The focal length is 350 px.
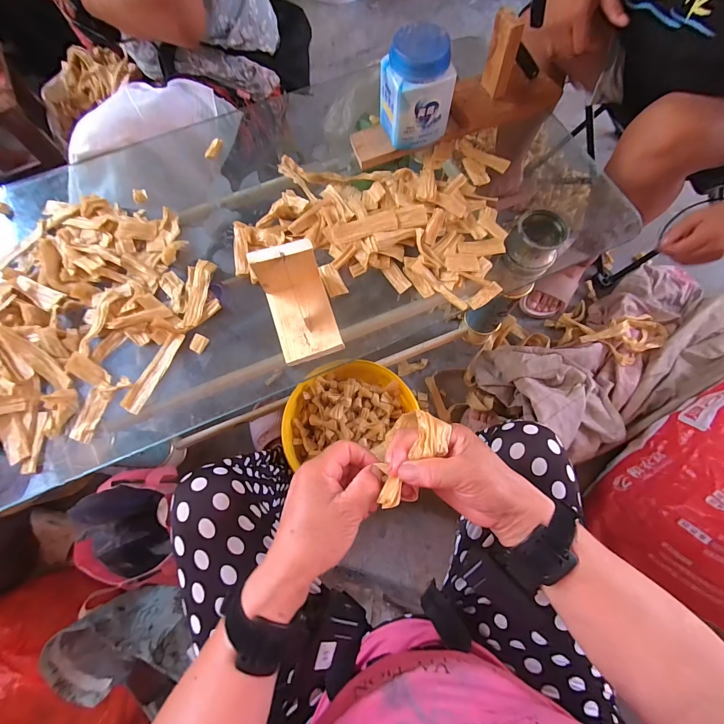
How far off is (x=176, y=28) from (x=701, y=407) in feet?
3.794

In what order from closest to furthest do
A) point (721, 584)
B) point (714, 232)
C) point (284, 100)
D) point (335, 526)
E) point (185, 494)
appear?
point (335, 526) → point (185, 494) → point (714, 232) → point (721, 584) → point (284, 100)

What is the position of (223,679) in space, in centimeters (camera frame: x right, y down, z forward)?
(-9.5, 21.8, 24.2)

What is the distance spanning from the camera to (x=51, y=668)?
54.3 centimetres

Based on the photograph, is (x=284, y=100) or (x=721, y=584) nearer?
(x=721, y=584)

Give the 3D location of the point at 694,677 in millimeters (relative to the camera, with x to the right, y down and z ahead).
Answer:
(231, 219, 245)

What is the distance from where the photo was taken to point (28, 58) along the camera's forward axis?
41.63 inches

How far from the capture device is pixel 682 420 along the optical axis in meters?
0.700

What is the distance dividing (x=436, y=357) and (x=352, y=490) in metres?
0.701

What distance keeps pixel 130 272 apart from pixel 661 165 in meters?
0.819

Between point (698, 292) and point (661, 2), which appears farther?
point (698, 292)

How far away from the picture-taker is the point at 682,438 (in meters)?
0.692

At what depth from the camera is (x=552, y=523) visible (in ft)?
0.949

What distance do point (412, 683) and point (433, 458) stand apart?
0.618 feet

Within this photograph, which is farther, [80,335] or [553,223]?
[553,223]

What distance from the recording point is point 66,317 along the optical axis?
471 millimetres

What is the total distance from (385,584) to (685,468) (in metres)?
0.631

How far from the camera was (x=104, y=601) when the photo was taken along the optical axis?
641 millimetres

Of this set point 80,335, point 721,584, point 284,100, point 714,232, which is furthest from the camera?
point 284,100

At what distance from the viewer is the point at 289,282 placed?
1.484 feet

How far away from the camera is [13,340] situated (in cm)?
44.7

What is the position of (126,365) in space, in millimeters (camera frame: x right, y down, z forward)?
(-315, 5, 472)

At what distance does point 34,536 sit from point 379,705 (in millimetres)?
798
